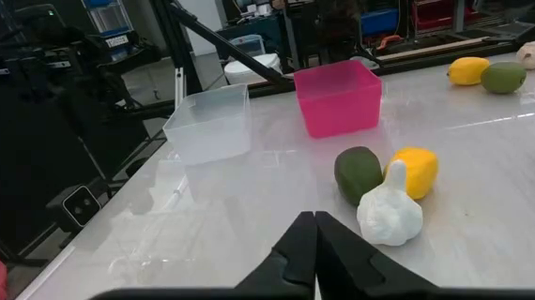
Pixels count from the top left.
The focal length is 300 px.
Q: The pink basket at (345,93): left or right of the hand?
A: right
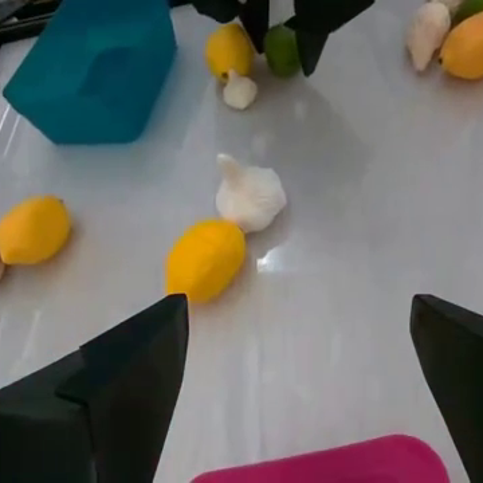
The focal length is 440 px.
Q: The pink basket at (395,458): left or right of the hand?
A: right
